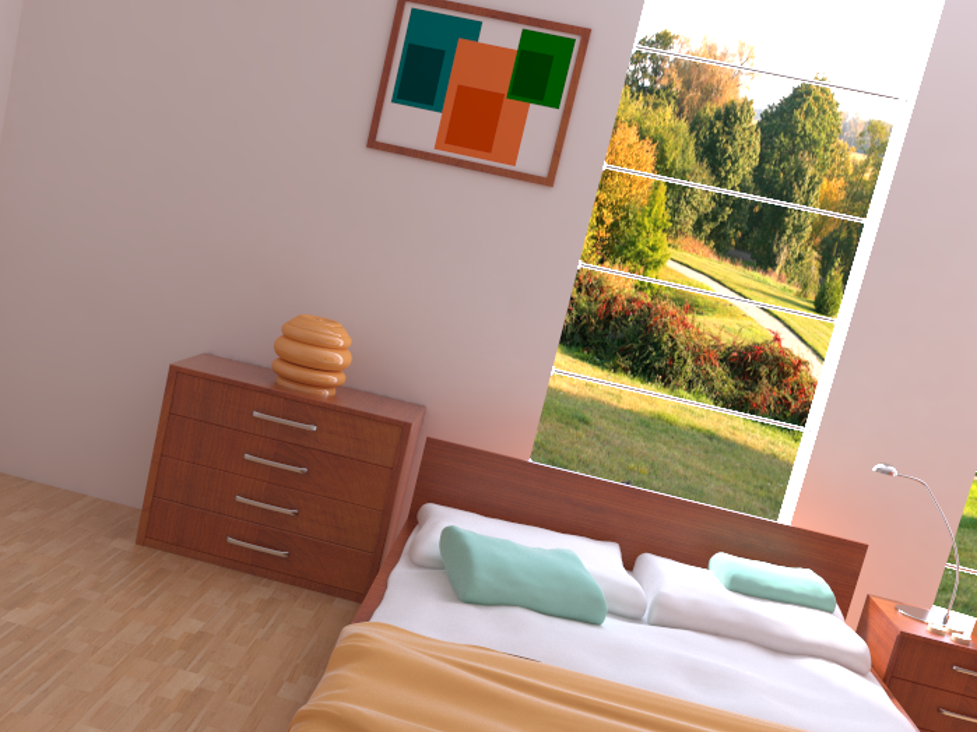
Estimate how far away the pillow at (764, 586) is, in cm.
372.8
